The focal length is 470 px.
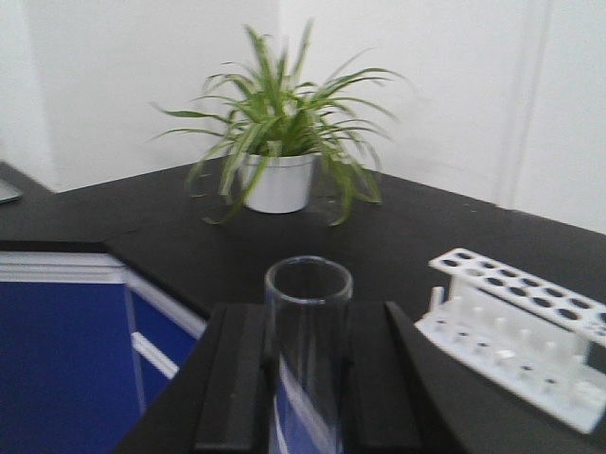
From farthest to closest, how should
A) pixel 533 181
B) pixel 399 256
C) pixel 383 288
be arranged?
pixel 533 181 → pixel 399 256 → pixel 383 288

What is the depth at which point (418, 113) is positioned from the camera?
3.832 feet

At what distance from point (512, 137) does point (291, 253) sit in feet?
1.89

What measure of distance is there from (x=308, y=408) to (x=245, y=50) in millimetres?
1336

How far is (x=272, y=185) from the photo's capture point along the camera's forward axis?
95.5 centimetres

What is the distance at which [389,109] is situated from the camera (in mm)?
1219

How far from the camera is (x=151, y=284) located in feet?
2.45

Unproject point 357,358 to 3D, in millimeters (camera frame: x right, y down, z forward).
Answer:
(11, 31, 97)

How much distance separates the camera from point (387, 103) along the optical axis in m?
1.22

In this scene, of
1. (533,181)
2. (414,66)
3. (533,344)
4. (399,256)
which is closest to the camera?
(533,344)

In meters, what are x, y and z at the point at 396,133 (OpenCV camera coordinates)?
(0.246, -0.204, 1.227)

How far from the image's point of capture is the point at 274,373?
98 mm

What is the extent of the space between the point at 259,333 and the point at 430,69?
1.12 meters

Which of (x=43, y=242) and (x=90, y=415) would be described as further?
(x=90, y=415)

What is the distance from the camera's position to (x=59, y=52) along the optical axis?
38.05 inches

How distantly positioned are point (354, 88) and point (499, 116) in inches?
15.67

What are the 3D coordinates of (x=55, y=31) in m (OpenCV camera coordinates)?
(-0.499, -0.364, 0.953)

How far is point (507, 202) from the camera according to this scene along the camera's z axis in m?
1.07

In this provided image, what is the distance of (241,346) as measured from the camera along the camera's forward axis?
9.9cm

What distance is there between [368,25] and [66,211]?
2.748 ft

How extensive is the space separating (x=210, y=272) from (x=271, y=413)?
672mm

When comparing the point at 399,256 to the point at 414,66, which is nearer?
the point at 399,256

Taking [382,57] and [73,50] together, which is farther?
[382,57]
